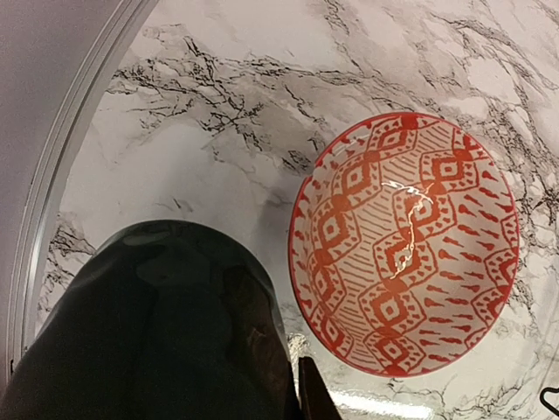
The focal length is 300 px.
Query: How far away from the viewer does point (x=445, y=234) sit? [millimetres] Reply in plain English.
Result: Measured from the camera, point (x=445, y=234) is 155 millimetres away.
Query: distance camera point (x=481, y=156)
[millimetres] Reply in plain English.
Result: Point (x=481, y=156) sits 133 millimetres from the camera.
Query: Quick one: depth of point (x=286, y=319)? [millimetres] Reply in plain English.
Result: In camera coordinates, point (x=286, y=319) has a depth of 165 millimetres.
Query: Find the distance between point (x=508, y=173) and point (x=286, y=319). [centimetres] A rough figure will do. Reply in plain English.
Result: Point (x=508, y=173) and point (x=286, y=319) are 19 centimetres apart.
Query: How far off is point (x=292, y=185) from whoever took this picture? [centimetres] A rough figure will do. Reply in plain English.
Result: The distance between the lens and point (x=292, y=185) is 17 centimetres.
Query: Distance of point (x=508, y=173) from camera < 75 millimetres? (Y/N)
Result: N
